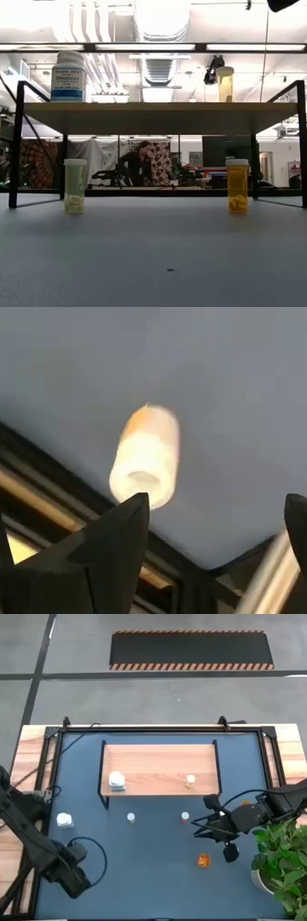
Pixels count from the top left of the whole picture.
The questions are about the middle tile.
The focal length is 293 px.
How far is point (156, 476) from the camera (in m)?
0.141
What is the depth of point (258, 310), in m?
0.150
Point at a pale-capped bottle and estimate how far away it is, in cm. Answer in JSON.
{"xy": [144, 457], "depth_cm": 13.8}
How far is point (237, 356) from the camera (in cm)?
16.3
